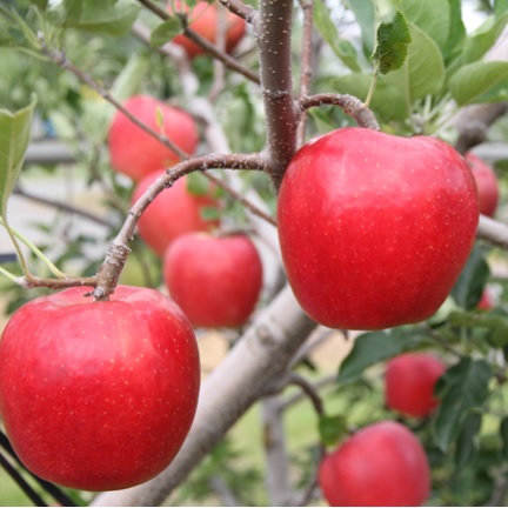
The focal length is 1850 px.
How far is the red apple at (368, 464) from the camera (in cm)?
106.7
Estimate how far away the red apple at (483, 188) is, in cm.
113.8
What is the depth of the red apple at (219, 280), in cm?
115.0
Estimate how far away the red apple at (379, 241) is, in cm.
70.7
